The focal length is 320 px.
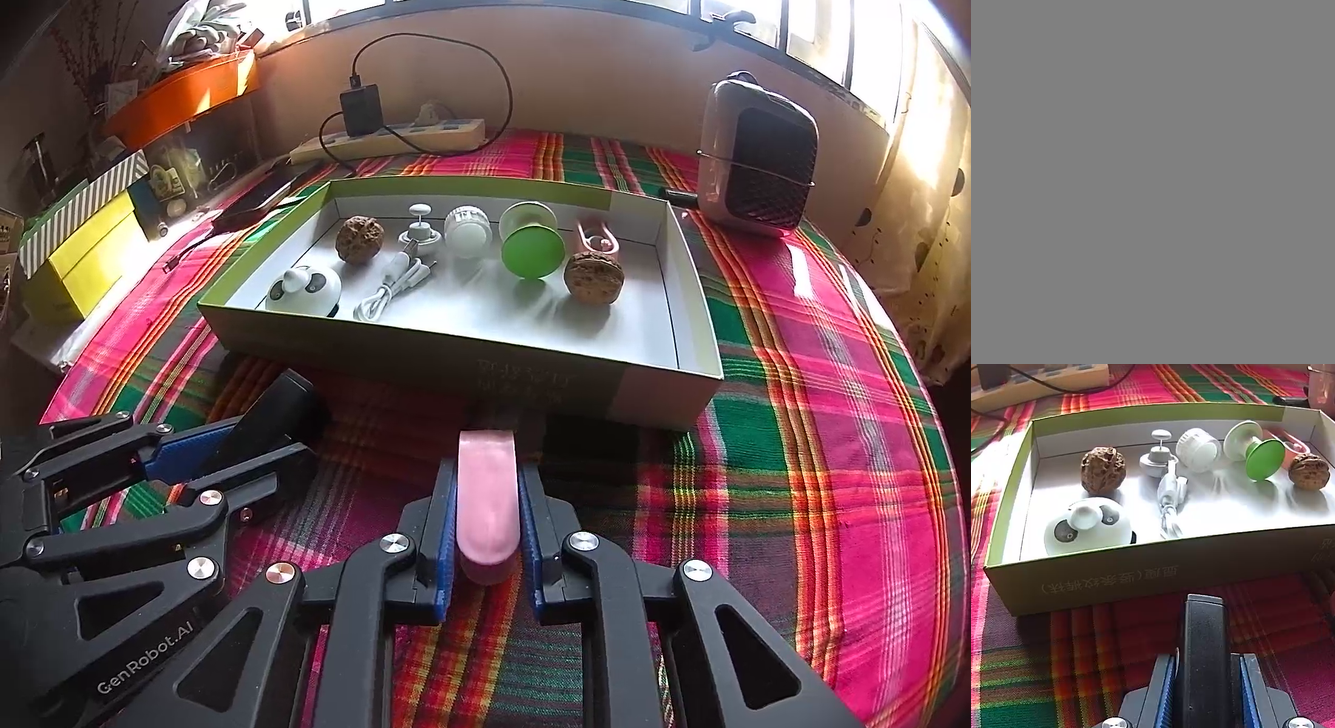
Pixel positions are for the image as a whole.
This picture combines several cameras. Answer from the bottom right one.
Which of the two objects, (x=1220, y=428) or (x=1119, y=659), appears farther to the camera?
(x=1220, y=428)

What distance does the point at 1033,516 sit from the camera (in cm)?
19.1

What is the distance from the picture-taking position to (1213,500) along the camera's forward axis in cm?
19.9

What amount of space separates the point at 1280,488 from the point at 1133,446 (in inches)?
4.59

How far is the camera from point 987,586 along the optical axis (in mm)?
159

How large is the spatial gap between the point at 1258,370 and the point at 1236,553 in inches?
18.47

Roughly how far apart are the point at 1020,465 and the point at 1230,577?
143mm

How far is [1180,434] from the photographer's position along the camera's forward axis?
0.804 ft

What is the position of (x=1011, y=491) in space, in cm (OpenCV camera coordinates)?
(-7.9, -3.1, 16.6)

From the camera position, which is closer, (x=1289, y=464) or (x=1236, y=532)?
(x=1236, y=532)

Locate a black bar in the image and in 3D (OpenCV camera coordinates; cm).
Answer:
(1203, 672), at (1.6, 4.0, 9.7)

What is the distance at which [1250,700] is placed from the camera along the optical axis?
0.272 ft

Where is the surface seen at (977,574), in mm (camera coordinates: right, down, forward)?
(-101, 13, 165)

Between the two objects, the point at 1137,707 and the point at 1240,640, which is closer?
the point at 1137,707

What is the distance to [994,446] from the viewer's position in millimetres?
274

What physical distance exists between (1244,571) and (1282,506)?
0.248 feet

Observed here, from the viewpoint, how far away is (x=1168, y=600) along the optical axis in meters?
0.148

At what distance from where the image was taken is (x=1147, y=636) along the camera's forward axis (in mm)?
136
